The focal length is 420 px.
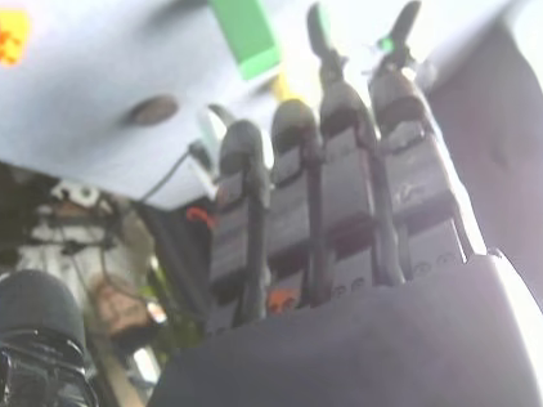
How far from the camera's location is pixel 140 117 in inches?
15.68

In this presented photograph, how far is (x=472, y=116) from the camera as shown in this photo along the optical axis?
2.456ft

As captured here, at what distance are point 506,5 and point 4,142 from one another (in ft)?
2.047

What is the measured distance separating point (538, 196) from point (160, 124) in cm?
60.9

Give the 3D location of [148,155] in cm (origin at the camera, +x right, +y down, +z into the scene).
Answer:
(-14.0, -5.4, 49.1)

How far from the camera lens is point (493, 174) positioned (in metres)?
0.732

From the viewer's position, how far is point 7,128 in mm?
327

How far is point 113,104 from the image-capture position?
0.367m

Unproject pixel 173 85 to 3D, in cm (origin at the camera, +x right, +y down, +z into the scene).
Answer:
(-8.6, -10.2, 38.3)

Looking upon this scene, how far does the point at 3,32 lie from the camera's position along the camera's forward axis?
0.760 feet

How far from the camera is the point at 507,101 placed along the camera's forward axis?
698 millimetres

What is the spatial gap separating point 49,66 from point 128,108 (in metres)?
0.096

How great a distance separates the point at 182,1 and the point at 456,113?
0.613 metres

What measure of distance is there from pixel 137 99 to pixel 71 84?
65mm

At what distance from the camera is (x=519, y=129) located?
0.703 metres

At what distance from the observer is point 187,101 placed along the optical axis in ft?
1.373

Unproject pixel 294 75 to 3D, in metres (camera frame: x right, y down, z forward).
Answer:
(0.024, -0.134, 0.462)
